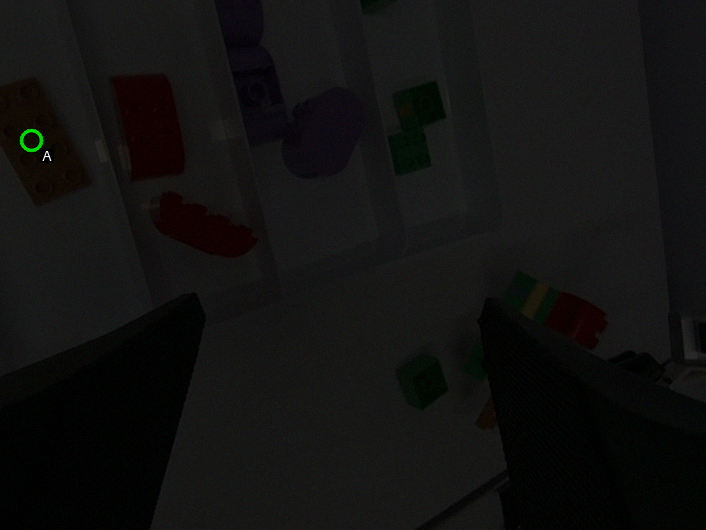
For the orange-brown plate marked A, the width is 31 mm.
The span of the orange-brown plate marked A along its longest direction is 63 mm.
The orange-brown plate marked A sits 284 mm from the camera.
